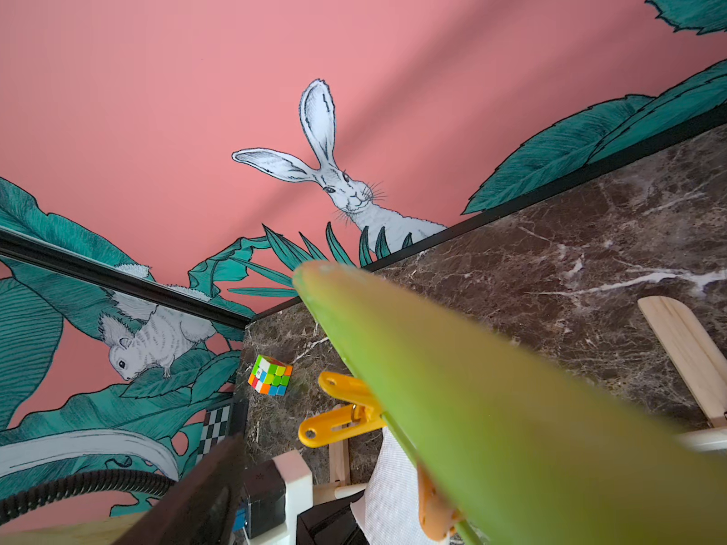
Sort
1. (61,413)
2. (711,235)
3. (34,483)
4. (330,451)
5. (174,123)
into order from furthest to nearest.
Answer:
(61,413), (34,483), (330,451), (174,123), (711,235)

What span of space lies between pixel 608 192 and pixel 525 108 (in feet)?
0.444

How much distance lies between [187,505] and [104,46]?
0.423 metres

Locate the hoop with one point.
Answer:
[497,401]

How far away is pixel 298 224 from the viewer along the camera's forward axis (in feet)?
1.736

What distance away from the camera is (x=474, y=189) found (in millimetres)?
454

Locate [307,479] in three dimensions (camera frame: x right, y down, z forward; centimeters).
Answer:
(-4.0, 13.9, 21.6)

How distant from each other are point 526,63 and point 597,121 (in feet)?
0.404

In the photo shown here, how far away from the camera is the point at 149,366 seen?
66.9 centimetres

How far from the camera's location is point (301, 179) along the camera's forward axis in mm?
447

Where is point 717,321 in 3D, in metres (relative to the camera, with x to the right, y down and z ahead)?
(0.310, 0.040, 0.267)

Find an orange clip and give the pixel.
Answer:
(433, 510)

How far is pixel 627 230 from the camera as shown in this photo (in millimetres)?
334

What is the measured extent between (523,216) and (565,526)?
16.36 inches

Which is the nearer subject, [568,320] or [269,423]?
[568,320]

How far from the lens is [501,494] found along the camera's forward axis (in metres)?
0.081

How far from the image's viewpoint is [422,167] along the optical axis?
0.426 meters

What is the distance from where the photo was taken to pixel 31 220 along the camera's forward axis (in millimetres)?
526

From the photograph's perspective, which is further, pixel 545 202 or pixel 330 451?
pixel 330 451
